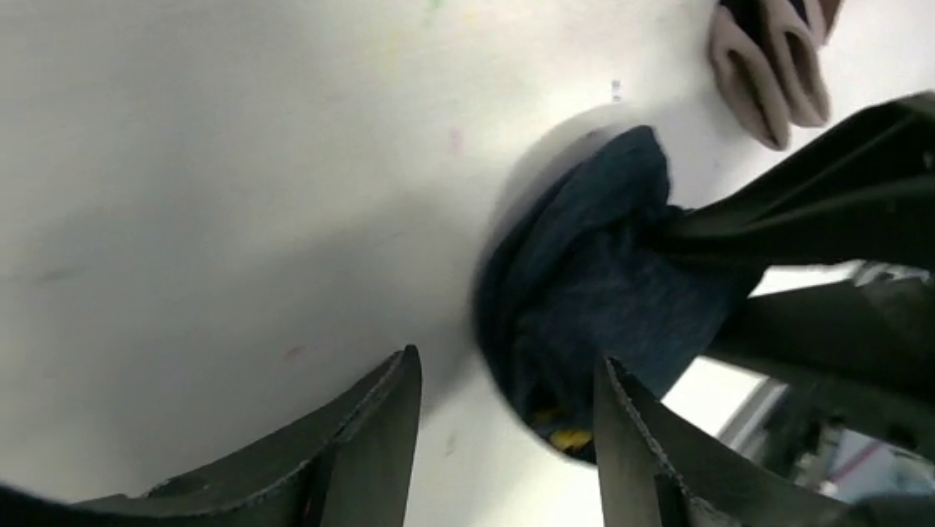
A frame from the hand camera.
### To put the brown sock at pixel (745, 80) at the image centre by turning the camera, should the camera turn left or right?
right

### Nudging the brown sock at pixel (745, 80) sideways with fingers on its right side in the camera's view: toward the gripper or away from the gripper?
toward the gripper

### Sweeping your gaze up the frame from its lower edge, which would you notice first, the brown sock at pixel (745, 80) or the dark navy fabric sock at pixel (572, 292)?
the dark navy fabric sock

